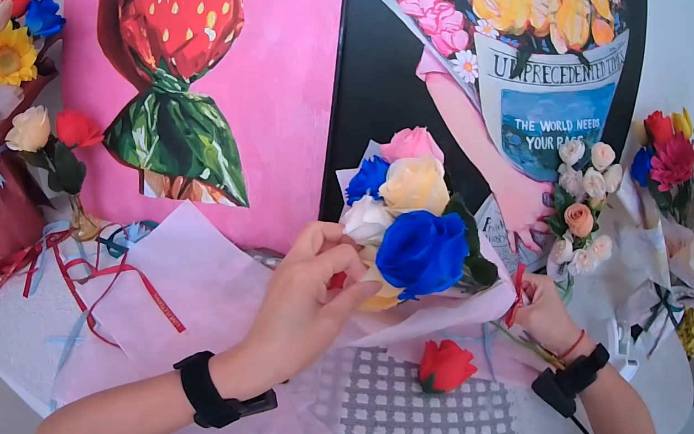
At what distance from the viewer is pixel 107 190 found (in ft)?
1.47

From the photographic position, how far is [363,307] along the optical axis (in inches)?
10.24

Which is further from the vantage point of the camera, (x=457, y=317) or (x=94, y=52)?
(x=94, y=52)

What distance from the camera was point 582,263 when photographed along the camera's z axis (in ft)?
1.32

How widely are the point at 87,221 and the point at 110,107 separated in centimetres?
18.9

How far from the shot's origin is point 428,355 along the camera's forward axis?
34.7 cm

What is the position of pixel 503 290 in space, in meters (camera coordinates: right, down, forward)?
(0.168, 0.078, 0.328)

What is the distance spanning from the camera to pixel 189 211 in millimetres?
452

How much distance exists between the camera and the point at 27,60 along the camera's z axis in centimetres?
24.2

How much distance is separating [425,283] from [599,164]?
32.5 cm

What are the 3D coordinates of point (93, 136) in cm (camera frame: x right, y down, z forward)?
(-35.3, -11.1, 37.1)

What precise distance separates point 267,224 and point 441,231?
0.966 ft

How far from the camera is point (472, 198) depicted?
18.00 inches

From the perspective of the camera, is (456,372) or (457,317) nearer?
(457,317)

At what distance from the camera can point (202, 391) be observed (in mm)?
186

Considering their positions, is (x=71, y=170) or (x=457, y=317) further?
(x=71, y=170)

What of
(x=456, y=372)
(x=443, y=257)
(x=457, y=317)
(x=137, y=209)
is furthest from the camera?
(x=137, y=209)

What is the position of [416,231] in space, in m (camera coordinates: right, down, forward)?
(0.048, 0.010, 0.231)

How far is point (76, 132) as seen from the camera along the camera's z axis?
34.2 centimetres

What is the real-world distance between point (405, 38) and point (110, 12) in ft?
1.32

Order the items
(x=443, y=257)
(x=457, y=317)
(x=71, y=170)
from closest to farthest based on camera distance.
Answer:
(x=443, y=257) < (x=457, y=317) < (x=71, y=170)

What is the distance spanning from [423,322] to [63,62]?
23.29 inches

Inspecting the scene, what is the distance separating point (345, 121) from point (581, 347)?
397 millimetres
